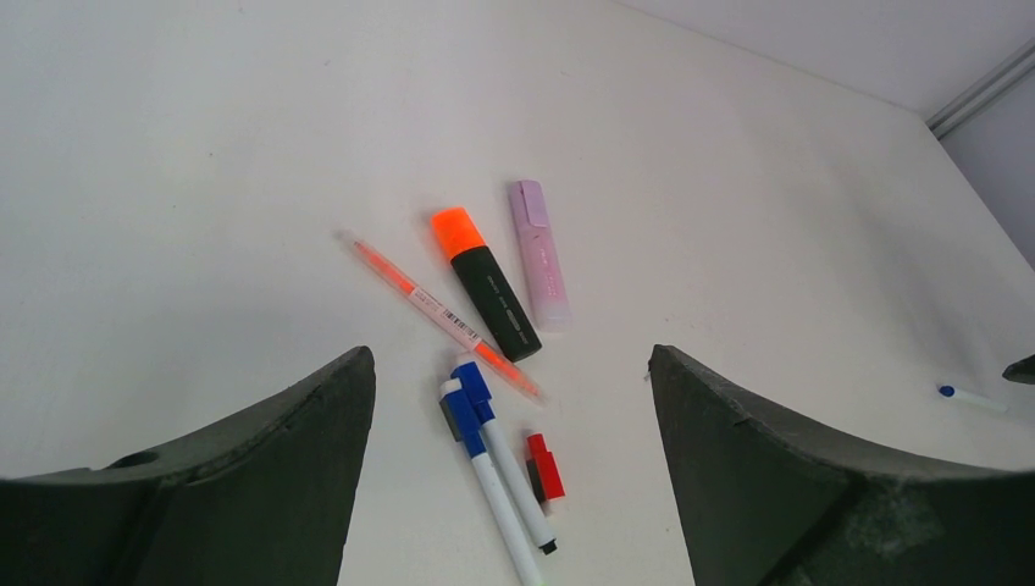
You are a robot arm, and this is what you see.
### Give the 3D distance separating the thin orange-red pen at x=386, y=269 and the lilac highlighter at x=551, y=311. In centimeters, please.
Around 10.5 centimeters

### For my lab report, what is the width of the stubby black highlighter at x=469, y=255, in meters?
Around 0.024 meters

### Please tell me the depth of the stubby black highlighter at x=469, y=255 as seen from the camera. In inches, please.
Around 12.7 inches

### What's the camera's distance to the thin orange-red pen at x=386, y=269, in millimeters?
Around 308 millimeters

